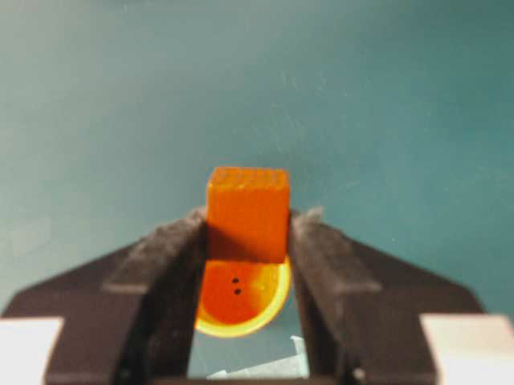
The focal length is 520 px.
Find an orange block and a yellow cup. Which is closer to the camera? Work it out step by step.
Orange block: at (246, 213), depth ≈ 13.7 cm
Yellow cup: at (240, 301), depth ≈ 25.5 cm
Compare the depths: 13.7 < 25.5
Answer: orange block
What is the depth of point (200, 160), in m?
0.322
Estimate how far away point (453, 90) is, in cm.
32.5
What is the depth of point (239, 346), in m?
0.303
